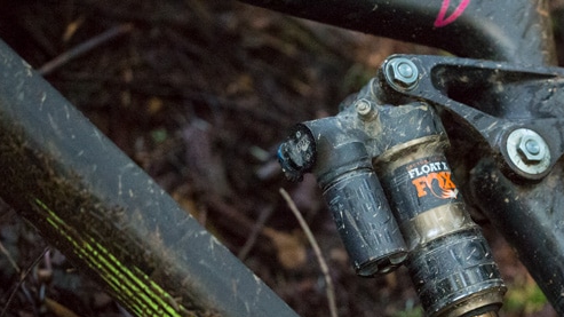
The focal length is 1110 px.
From end to end, how long is the shock air can at <436, 222>? (Unit: centimeters) Answer in a sentence.
Answer:
The length of the shock air can at <436, 222> is about 11.9cm.
If you stretched a string from the shock air can at <436, 222> straight to the fox float rear shock at <412, 227>, how long would it be? (Unit: centimeters) Answer in a sentence.
Answer:
The distance of the shock air can at <436, 222> from the fox float rear shock at <412, 227> is about 1.3cm.
Planning a pinch grasp on the shock air can at <436, 222>: how wide is it? (Unit: centimeters) Answer in a sentence.
Answer:
The shock air can at <436, 222> is roughly 3.6cm across.
